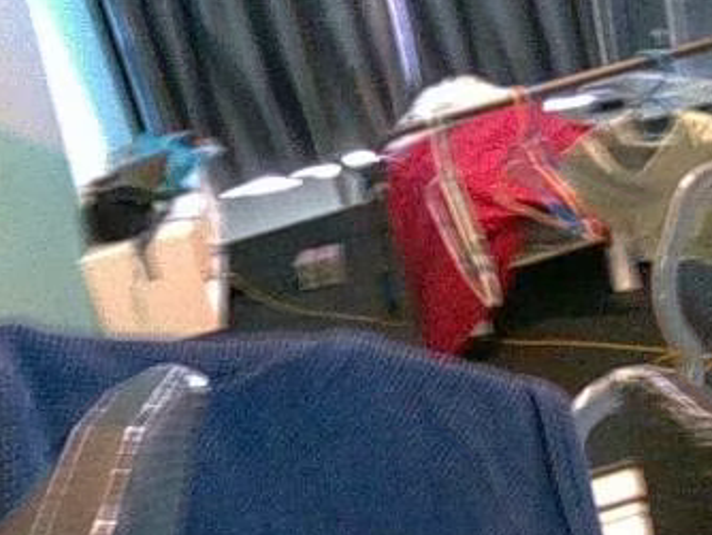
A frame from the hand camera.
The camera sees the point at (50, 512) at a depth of 7.4 centimeters.
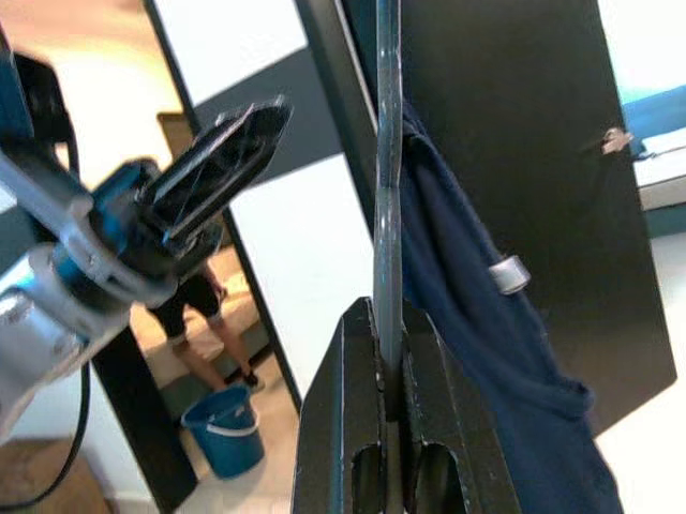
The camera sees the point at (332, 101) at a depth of 91.9 centimeters.
